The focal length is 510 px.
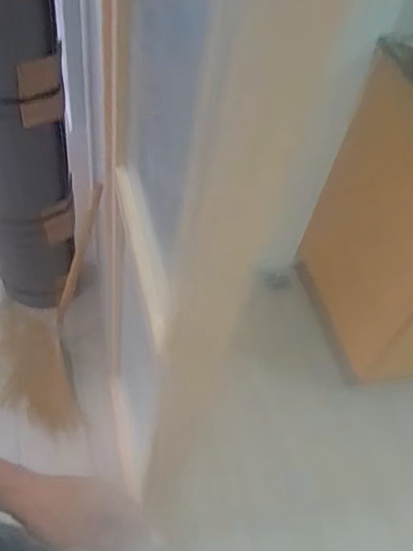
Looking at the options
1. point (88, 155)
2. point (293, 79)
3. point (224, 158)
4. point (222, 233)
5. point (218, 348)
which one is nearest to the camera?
point (293, 79)

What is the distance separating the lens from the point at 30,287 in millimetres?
1596

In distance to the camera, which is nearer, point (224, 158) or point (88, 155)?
point (224, 158)

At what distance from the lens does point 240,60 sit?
0.85 meters

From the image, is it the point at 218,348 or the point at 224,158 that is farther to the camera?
the point at 218,348

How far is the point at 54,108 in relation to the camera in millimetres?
1122

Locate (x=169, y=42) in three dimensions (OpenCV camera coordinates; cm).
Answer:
(-6.7, -40.1, 91.2)

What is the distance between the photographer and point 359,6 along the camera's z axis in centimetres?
128.1

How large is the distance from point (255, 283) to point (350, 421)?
503 mm

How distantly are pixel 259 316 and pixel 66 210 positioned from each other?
0.58m

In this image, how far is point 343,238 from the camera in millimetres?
1405

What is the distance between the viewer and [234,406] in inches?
55.60

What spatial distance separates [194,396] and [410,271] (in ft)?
2.11

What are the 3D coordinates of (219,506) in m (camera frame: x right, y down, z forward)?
(0.034, 0.619, 1.353)

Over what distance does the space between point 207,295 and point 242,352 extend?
0.612 feet

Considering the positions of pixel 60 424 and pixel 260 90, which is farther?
pixel 60 424

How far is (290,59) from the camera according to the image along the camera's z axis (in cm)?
83.8

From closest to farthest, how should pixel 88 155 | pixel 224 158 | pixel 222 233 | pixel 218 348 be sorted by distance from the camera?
pixel 224 158, pixel 222 233, pixel 218 348, pixel 88 155

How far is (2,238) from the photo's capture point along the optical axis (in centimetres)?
142.2

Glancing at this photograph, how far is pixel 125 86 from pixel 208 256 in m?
0.45

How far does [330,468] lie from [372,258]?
584 millimetres

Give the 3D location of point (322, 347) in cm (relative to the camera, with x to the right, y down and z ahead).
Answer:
(32.4, 20.5, 148.0)

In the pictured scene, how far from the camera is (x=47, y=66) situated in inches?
41.49
